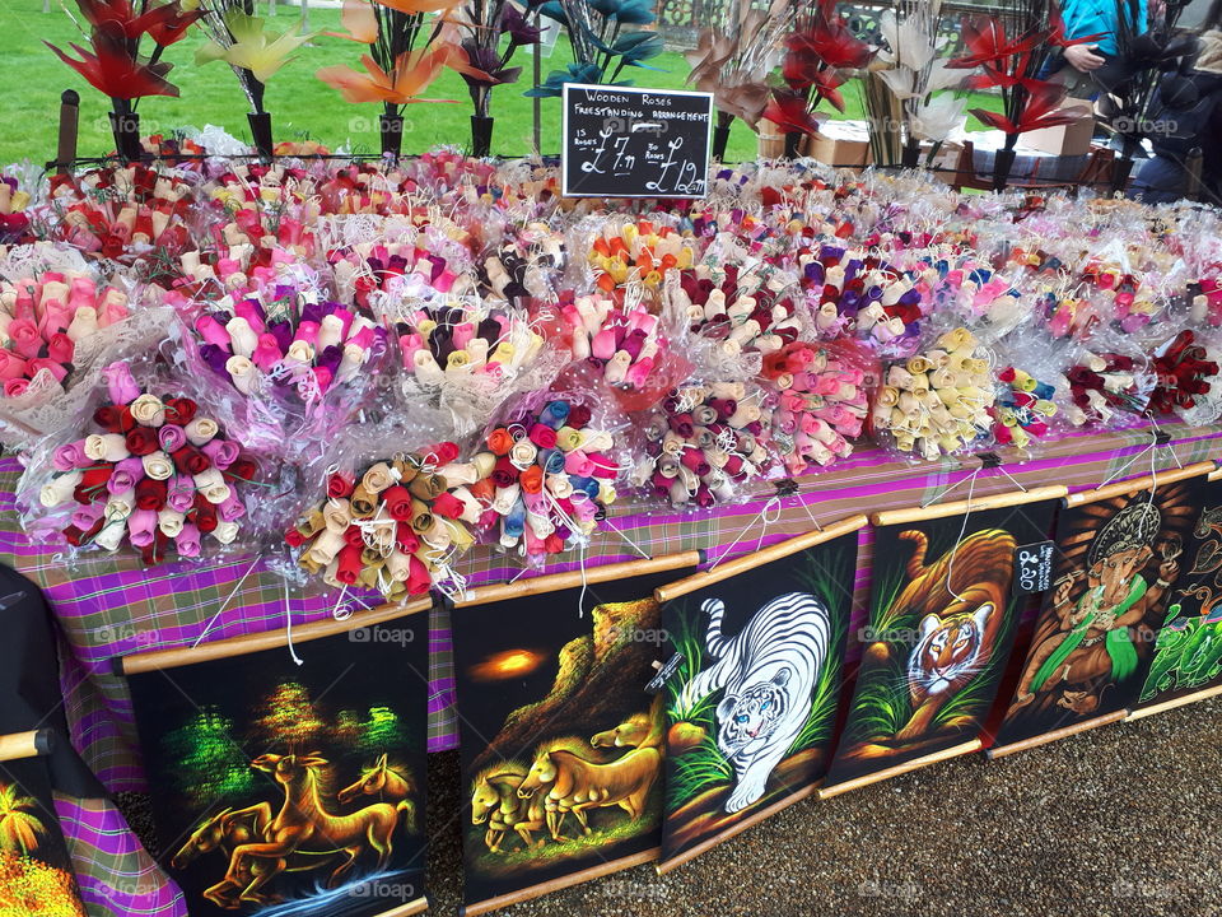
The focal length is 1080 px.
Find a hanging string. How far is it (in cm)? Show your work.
Pixel: (225, 603)
Opposite edges: (192, 648), (260, 555)
Span in pixels = sqrt((260 - 192)**2 + (648 - 555)**2) = 115 px
Actual span ~ 12.2 cm
Depth = focal length * actual span / span in pixels = 1080 * 12.2 / 115 = 114.6 cm
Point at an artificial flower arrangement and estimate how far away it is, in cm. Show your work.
Pixel: (144, 476)
Opposite edges: (24, 476), (259, 484)
Span in pixels = sqrt((259 - 24)**2 + (484 - 476)**2) = 235 px
Actual span ~ 22.8 cm
Depth = focal length * actual span / span in pixels = 1080 * 22.8 / 235 = 104.8 cm
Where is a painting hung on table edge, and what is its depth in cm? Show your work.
Pixel: (560, 734)
Opposite edges: (527, 894), (581, 586)
Span in pixels = sqrt((581 - 527)**2 + (894 - 586)**2) = 313 px
Actual span ~ 38.9 cm
Depth = focal length * actual span / span in pixels = 1080 * 38.9 / 313 = 134.2 cm
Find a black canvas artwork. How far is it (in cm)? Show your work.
Pixel: (754, 692)
Opposite edges: (688, 857), (863, 518)
Span in pixels = sqrt((863 - 688)**2 + (857 - 518)**2) = 382 px
Actual span ~ 50.9 cm
Depth = focal length * actual span / span in pixels = 1080 * 50.9 / 382 = 143.9 cm
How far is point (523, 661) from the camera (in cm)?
128.7
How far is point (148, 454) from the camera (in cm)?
104.8
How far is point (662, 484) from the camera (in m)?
1.276
